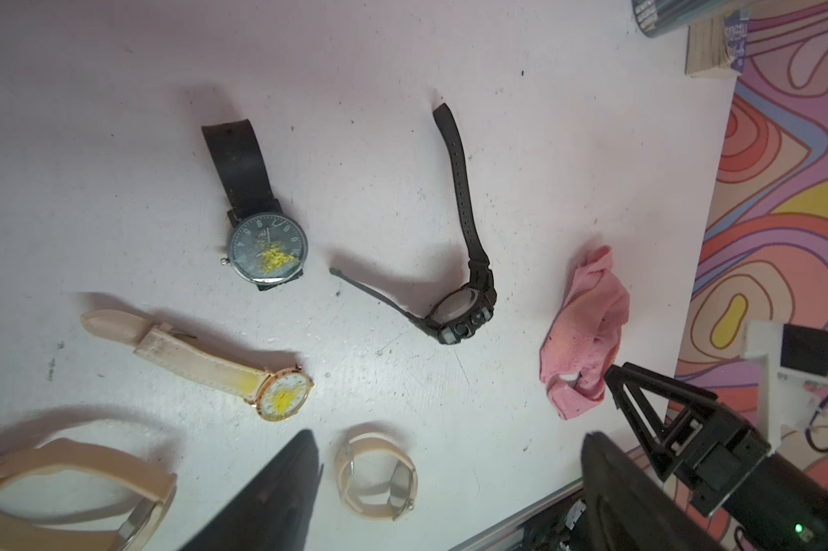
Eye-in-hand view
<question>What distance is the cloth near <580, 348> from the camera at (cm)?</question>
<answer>36.2 centimeters.</answer>
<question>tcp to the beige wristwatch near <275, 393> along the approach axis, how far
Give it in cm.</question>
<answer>8.0 centimeters.</answer>
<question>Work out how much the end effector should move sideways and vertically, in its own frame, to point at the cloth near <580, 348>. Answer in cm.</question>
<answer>14.7 centimeters to the right; 15.3 centimeters down.</answer>
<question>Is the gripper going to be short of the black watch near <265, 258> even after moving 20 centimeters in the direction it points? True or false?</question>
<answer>False.</answer>
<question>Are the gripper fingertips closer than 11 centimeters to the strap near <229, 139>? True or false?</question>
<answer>False.</answer>
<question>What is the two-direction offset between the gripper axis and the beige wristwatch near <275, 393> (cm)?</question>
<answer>10.2 centimeters to the left; 6.5 centimeters down.</answer>
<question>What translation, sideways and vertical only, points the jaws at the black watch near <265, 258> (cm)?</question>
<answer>10.1 centimeters to the left; 0.8 centimeters up.</answer>
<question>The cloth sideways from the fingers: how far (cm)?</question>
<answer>14.7 centimeters to the right.</answer>
